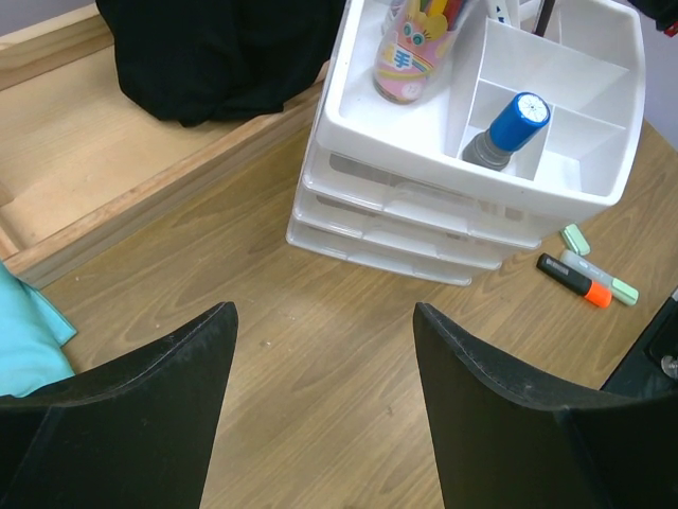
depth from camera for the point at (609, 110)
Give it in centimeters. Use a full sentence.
The range from the camera to the point at (609, 110) is 32.9 cm.
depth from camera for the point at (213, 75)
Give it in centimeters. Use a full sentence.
The range from the camera to the point at (213, 75) is 43.3 cm.
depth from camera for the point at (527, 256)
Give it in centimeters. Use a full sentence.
The range from the camera to the point at (527, 256) is 55.9 cm.
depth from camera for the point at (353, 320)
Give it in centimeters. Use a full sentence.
The range from the camera to the point at (353, 320) is 47.2 cm.
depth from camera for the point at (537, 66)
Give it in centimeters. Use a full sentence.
The range from the camera to the point at (537, 66) is 33.2 cm.
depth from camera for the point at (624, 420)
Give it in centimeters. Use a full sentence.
The range from the camera to the point at (624, 420) is 4.3 cm.
